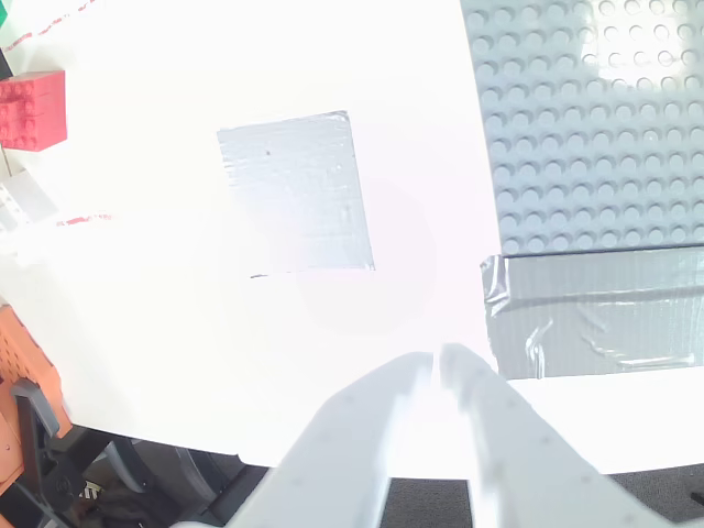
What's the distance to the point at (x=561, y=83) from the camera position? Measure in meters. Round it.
I'd say 0.17 meters.

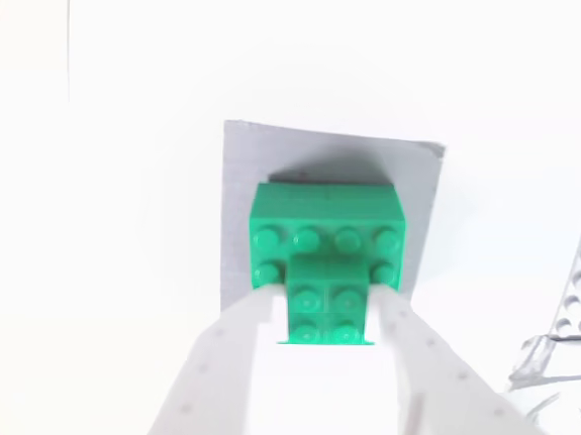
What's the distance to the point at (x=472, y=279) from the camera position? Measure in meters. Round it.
I'd say 0.14 meters.

